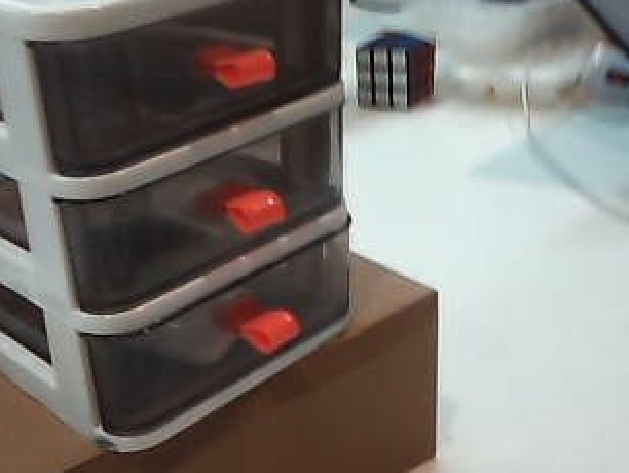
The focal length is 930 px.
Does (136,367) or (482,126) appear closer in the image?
(136,367)

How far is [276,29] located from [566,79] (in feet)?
2.043

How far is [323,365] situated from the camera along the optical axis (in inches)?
15.34

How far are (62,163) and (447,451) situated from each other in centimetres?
26.5

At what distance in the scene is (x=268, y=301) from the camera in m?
0.357

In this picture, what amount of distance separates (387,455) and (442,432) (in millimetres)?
51

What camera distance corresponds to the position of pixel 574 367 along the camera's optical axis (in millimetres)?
529

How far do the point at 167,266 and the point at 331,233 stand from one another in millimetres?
76

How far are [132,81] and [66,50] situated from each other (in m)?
0.025

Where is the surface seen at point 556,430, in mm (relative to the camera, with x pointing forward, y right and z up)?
(478, 118, -96)

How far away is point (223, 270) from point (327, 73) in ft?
0.271

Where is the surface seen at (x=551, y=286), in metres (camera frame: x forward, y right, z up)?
(0.609, 0.147, -0.032)

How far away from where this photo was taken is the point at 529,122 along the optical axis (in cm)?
87.6

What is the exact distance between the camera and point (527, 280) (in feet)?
2.027

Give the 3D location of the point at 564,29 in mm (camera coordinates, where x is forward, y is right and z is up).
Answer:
(955, 240, 200)

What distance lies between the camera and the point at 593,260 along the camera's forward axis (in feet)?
2.094

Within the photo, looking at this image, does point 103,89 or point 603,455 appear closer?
point 103,89

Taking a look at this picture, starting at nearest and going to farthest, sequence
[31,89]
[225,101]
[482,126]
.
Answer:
[31,89] → [225,101] → [482,126]

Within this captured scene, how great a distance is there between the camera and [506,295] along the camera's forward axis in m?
0.602

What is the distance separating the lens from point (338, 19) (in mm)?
345

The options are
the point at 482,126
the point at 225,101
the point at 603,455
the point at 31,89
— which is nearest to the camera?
the point at 31,89

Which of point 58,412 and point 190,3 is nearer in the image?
point 190,3

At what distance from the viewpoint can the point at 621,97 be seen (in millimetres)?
894
